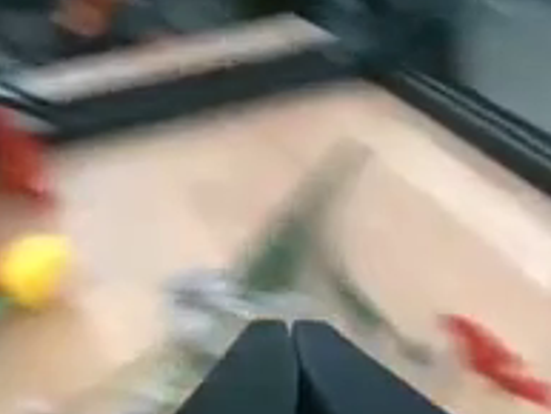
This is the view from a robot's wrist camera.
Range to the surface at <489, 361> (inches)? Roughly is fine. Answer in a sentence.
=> The surface at <489, 361> lies at roughly 18 inches from the camera.
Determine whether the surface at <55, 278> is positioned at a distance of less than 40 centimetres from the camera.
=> no
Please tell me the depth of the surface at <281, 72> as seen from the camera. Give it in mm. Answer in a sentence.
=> Measured from the camera, the surface at <281, 72> is 783 millimetres away.
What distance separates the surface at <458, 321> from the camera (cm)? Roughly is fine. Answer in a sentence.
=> The camera is separated from the surface at <458, 321> by 49 centimetres.
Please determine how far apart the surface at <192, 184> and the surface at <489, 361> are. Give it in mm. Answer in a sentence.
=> In the real scene, the surface at <192, 184> and the surface at <489, 361> are separated by 268 millimetres, point to point.
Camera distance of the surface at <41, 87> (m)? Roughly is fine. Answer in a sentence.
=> The range from the camera to the surface at <41, 87> is 0.81 metres.
